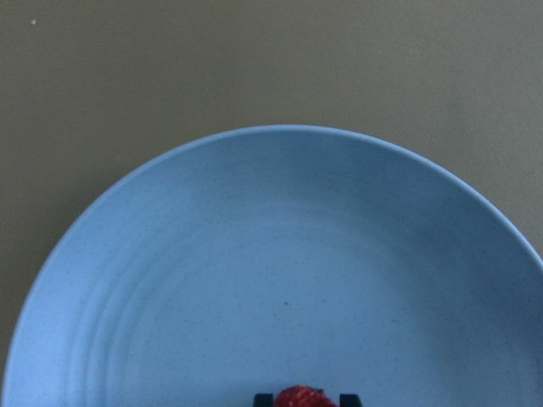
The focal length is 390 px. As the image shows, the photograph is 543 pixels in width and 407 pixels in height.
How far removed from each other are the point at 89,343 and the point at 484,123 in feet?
0.659

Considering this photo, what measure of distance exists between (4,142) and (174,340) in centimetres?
13.5

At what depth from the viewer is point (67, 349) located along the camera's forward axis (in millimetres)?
163

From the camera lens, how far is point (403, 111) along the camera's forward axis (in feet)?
0.603

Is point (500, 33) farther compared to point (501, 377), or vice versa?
point (500, 33)

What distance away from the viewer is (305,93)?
0.189 m

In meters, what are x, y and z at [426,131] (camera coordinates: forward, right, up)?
(0.182, 0.071, 0.033)

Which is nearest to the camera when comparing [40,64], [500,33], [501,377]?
[501,377]

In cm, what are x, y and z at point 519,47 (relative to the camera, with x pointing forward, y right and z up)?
(18.2, 11.5, 7.2)

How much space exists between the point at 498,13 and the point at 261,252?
0.519ft

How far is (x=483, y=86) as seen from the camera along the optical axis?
7.15 inches

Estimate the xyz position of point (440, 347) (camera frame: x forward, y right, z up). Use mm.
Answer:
(166, 71, -62)

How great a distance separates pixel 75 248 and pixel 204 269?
0.176 feet

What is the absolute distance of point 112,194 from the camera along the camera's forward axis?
0.160 m

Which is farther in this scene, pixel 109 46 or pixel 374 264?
pixel 109 46

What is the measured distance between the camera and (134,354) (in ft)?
0.565

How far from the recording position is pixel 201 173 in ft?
0.550

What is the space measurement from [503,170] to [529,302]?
2.30 inches

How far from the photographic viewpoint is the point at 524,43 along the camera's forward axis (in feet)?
0.597

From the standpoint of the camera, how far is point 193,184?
0.169 meters

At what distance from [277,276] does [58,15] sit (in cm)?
17.8

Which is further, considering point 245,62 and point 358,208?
point 245,62

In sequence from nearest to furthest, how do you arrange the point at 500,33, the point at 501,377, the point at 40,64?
the point at 501,377 → the point at 500,33 → the point at 40,64
